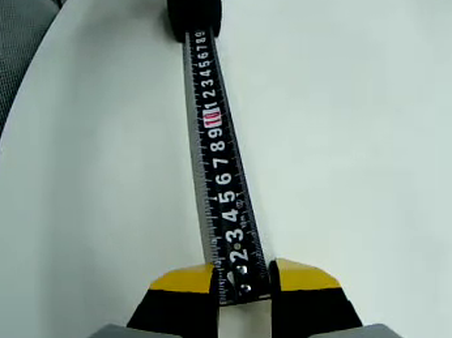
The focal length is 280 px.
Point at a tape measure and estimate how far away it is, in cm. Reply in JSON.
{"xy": [224, 205], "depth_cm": 13.3}
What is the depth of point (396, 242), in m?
0.128
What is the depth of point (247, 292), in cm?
10.7
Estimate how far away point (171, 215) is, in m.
0.141
